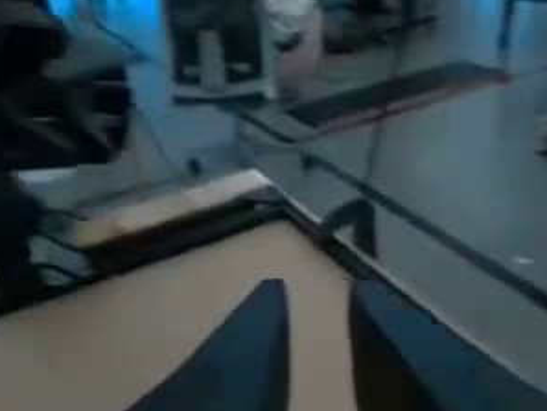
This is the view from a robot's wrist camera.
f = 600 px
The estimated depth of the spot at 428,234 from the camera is 2.3m.
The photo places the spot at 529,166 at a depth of 2.6m.
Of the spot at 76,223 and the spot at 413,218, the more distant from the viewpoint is the spot at 413,218.
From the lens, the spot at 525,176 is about 2.6m away.
